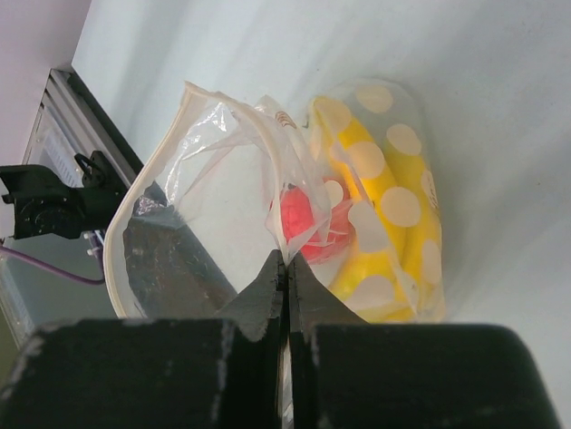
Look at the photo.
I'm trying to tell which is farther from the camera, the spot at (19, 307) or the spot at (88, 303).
The spot at (19, 307).

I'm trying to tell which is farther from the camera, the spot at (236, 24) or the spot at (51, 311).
The spot at (51, 311).

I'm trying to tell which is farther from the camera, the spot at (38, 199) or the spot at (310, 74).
The spot at (38, 199).

